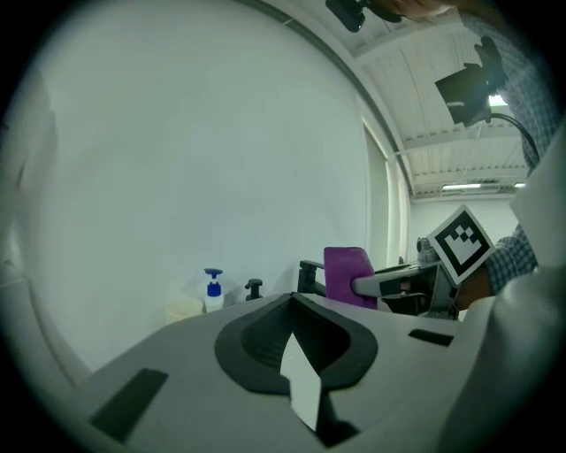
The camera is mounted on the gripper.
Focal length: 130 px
* **measured distance the spot at 345,146 to the soap dispenser seen at 213,291:** 96.3 centimetres
* **the soap dispenser seen at 213,291 distance from lens:** 25.7 centimetres
* **the spot at 345,146 depth:** 72.6 centimetres
* **the spot at 338,295 or the spot at 374,232 farther away:** the spot at 374,232
* **depth to the spot at 317,125:** 56.7 centimetres
* **the spot at 338,295 distance from the spot at 277,120:** 57.7 centimetres
* **the spot at 277,120 depth:** 42.8 centimetres
